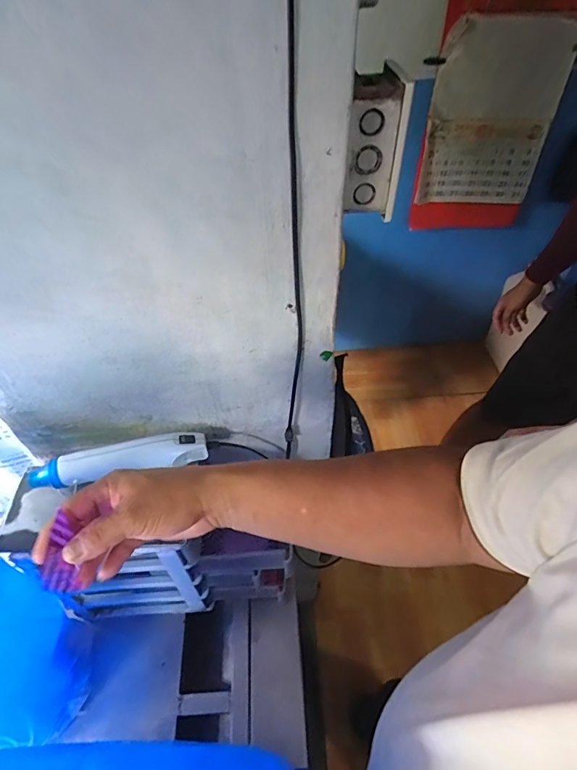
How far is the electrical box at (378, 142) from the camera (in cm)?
41.1
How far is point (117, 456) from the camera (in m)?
0.559
